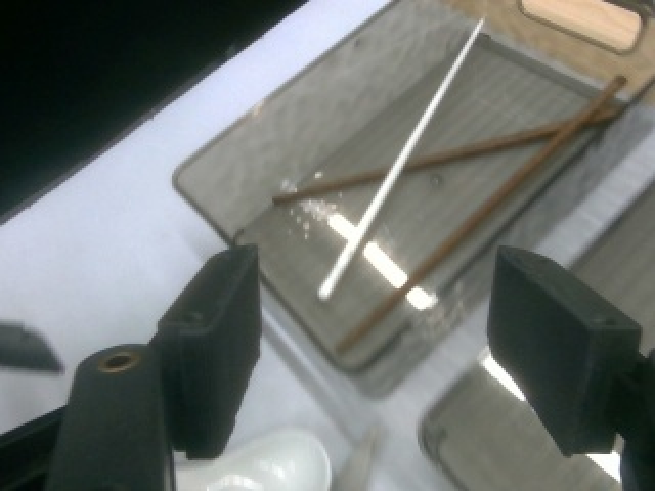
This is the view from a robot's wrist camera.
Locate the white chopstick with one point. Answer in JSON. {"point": [398, 170]}
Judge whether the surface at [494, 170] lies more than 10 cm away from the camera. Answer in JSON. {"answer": true}
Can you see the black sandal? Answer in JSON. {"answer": false}
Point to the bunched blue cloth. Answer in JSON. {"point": null}
